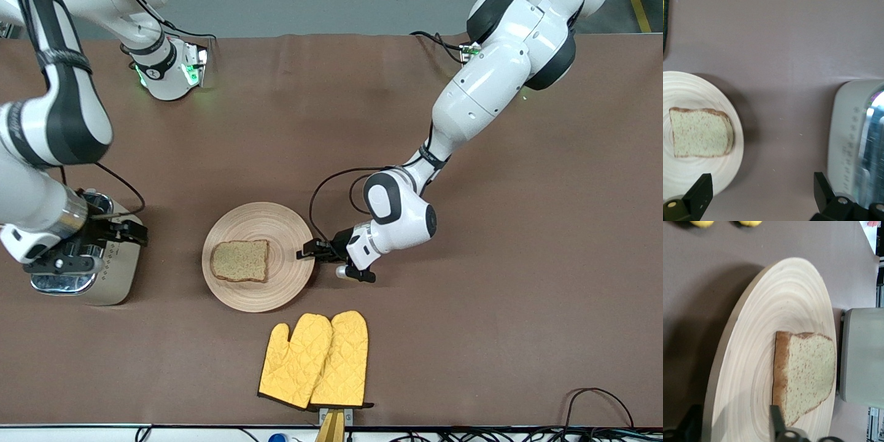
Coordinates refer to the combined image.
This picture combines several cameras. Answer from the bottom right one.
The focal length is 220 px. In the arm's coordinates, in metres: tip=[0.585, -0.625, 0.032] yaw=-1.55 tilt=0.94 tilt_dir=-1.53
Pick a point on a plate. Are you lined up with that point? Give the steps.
Plate: at (752, 347)
Spot straight below the gripper: (726, 421)
Gap right in the picture ≈ 0.049 m
Gap up in the picture ≈ 0.055 m
Picture right, in the arm's axes = (cos(yaw), sin(yaw)) = (cos(-1.55), sin(-1.55)) = (0.021, -1.000)
Picture up, in the arm's axes = (-sin(yaw), cos(yaw)) = (1.000, 0.021)
Move = gap right × picture right + gap up × picture up = 0.049 × (0.021, -1.000) + 0.055 × (1.000, 0.021) = (0.056, -0.048) m
New position = tip + move = (0.585, -0.625) + (0.056, -0.048) = (0.641, -0.673) m
Distance to move = √(0.056² + (-0.048)²) = 0.074 m
Lined up (within 0.02 m)? 0.074 ≥ 0.02, so no
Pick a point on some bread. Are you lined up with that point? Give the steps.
Bread: at (805, 371)
Spot straight below the gripper: (726, 421)
Gap right in the picture ≈ 0.146 m
Gap up in the picture ≈ 0.016 m
Picture right, in the arm's axes = (cos(yaw), sin(yaw)) = (cos(-1.55), sin(-1.55)) = (0.021, -1.000)
Picture up, in the arm's axes = (-sin(yaw), cos(yaw)) = (1.000, 0.021)
Move = gap right × picture right + gap up × picture up = 0.146 × (0.021, -1.000) + 0.016 × (1.000, 0.021) = (0.019, -0.146) m
New position = tip + move = (0.585, -0.625) + (0.019, -0.146) = (0.604, -0.771) m
Distance to move = √(0.019² + (-0.146)²) = 0.147 m
Lined up (within 0.02 m)? 0.147 ≥ 0.02, so no
